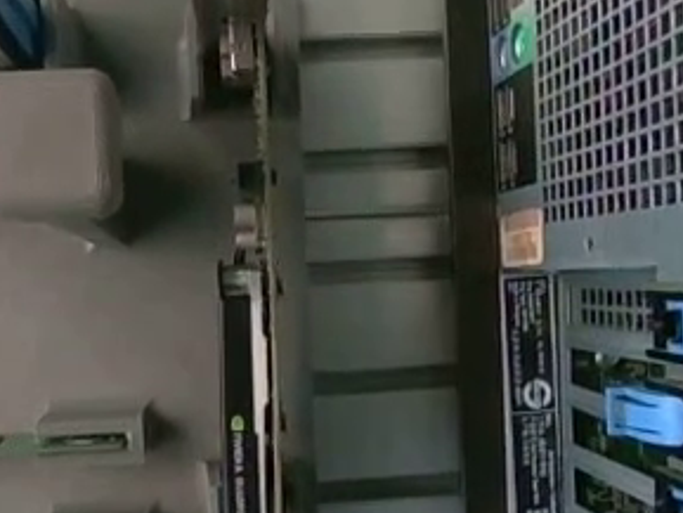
the camera and the gpu located at <249, 421> more than 10 centimeters apart?
=> Yep.
Based on this photo, what's the distance between the computer case located at <627, 20> and the grey holder located at <36, 327>? I need it in cm. Leave out the unit.
=> 20.9
From this vantage point, how far off is the computer case located at <627, 20>? I need it in cm. Leave out the unit.
=> 23.6
Estimate how far from the lens pixel <405, 391> is. I need it in cm. Leave out the unit.
=> 34.0
